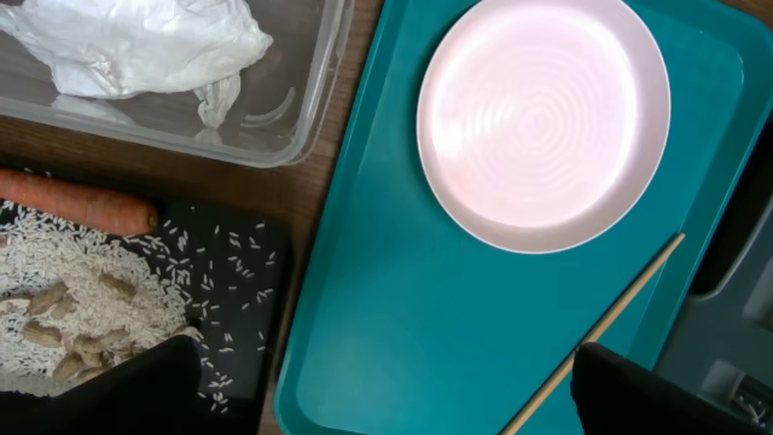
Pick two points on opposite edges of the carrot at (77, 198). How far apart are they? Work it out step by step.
Physical size ≈ 2.4 cm
Endpoints: (72, 222), (81, 185)
Size in pixels = √((81 - 72)² + (222 - 185)²) = 38 px
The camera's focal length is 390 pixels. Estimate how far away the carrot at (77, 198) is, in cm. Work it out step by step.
Distance = focal length · physical size / size in pixels = 390 · 2.4 / 38 = 24.6 cm
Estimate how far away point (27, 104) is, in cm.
23.2
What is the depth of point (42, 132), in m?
0.255
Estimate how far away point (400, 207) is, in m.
0.293
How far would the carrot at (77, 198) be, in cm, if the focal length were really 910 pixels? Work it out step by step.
Distance = focal length · physical size / size in pixels = 910 · 2.4 / 38 = 57.5 cm
